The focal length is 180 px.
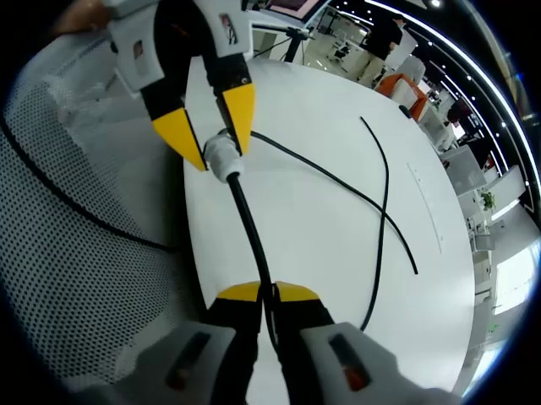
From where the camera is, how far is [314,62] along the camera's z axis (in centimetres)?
250.1

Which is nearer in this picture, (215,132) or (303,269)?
(303,269)

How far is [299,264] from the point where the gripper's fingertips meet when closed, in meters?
0.09

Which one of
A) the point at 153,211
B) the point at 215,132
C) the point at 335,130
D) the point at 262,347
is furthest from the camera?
the point at 335,130

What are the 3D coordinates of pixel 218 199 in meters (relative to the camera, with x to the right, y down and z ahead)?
(-0.063, -0.006, 0.209)

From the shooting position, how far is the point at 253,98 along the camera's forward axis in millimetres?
96

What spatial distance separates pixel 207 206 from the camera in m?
0.20

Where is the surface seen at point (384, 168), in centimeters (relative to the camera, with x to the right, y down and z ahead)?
(26.2, -8.4, 34.7)

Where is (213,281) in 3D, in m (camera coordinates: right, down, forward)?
(-0.061, 0.081, 0.170)

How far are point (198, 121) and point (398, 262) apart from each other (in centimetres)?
42.5

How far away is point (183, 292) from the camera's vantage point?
157 millimetres

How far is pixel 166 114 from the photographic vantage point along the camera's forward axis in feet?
0.27

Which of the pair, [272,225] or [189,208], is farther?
[272,225]

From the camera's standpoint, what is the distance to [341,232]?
240mm

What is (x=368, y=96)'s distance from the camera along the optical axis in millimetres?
557

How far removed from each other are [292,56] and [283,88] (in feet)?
1.08

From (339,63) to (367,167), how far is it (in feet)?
13.65

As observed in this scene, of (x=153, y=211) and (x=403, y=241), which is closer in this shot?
(x=153, y=211)

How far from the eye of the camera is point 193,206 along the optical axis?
0.20 metres

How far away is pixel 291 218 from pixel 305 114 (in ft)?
0.79

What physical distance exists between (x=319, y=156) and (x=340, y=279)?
199 mm

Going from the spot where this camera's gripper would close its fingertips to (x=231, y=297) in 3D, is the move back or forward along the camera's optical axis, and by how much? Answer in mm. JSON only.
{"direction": "back", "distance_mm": 43}

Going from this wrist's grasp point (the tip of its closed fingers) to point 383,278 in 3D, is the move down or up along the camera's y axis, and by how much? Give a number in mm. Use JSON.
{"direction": "down", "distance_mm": 59}

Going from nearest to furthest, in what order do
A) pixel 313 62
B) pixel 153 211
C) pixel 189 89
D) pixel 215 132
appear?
pixel 153 211, pixel 215 132, pixel 189 89, pixel 313 62

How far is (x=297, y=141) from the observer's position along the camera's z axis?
0.29 metres

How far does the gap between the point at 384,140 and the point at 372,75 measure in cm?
241.6

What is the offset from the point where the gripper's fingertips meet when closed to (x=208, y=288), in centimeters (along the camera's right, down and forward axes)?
(-7.0, 2.7, 3.9)
